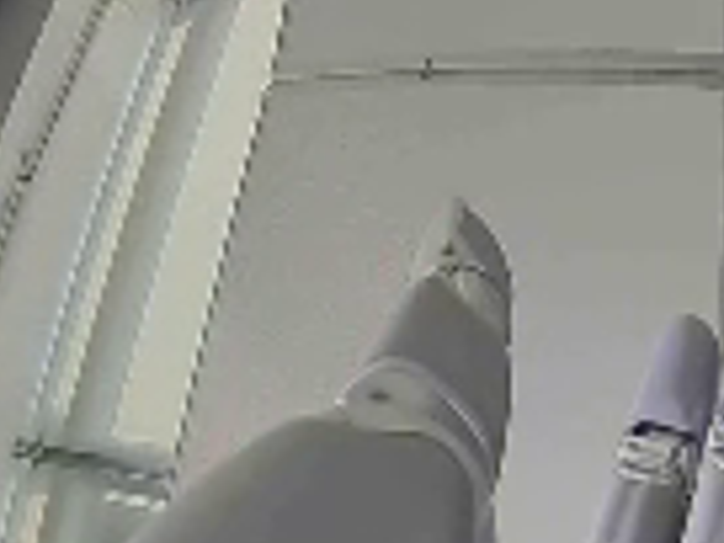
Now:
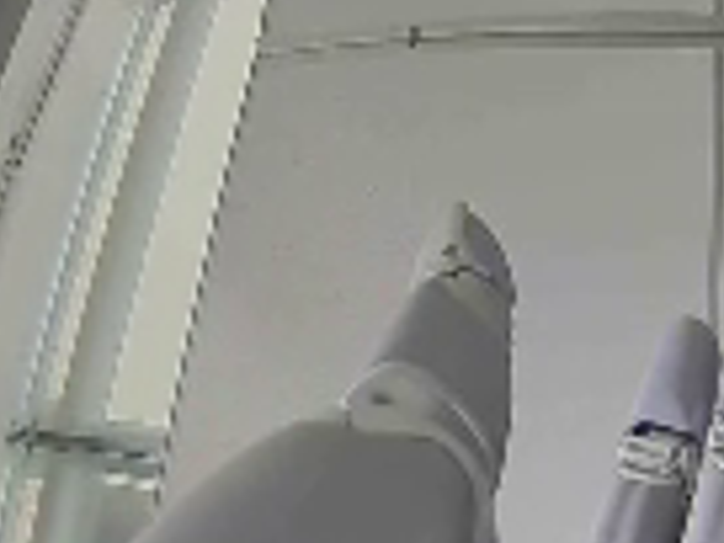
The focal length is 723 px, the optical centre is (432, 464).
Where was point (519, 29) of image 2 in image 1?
[532, 65]
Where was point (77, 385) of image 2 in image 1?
[83, 403]
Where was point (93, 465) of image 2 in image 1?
[98, 482]
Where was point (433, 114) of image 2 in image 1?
[446, 148]
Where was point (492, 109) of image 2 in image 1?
[504, 144]
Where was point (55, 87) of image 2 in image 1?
[67, 107]
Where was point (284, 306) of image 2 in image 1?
[293, 335]
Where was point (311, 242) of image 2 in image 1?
[321, 272]
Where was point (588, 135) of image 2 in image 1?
[599, 174]
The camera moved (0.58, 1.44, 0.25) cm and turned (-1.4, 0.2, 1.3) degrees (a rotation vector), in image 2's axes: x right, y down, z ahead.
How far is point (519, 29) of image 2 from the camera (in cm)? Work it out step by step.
Match in image 1: (532, 65)
Lens distortion: too large to triangulate
Depth ≈ 113.1 cm
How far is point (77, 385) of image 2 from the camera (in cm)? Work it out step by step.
Match in image 1: (83, 403)
Lens distortion: too large to triangulate
Depth ≈ 178.4 cm
